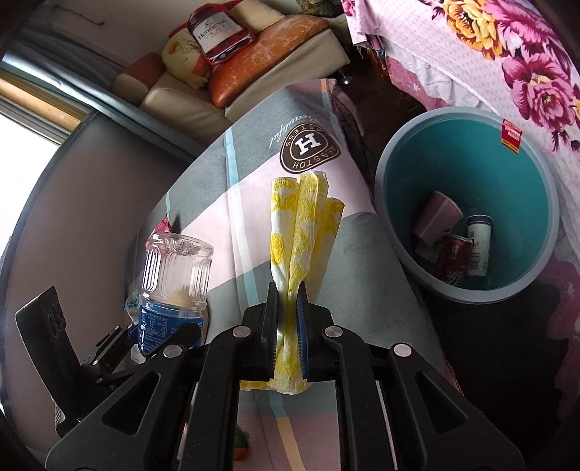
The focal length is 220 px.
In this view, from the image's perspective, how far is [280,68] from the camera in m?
0.76

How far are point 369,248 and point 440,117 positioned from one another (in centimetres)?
21.2

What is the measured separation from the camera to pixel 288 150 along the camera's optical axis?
0.26 m

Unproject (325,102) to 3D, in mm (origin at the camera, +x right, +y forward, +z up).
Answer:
(69, 344, 232)

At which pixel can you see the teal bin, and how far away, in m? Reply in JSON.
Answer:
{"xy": [468, 170], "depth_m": 0.256}

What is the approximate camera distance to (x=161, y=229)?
377 millimetres

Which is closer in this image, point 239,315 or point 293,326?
point 293,326

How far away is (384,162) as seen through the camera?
0.774 feet

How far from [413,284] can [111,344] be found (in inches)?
11.73

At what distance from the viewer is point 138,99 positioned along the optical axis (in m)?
0.71

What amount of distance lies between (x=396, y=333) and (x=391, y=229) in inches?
4.37

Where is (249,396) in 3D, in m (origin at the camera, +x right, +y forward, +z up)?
(-0.039, 0.184, -0.169)

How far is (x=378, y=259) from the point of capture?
0.533ft

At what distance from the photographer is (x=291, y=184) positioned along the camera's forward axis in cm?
13.4

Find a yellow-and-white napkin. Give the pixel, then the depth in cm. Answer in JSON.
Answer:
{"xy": [303, 232], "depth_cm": 12.1}

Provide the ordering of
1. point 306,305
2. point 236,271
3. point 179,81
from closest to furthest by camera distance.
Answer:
1. point 306,305
2. point 236,271
3. point 179,81

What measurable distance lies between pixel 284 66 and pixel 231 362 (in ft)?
3.36

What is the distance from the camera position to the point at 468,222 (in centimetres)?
31.6

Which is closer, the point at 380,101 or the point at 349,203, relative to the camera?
the point at 349,203
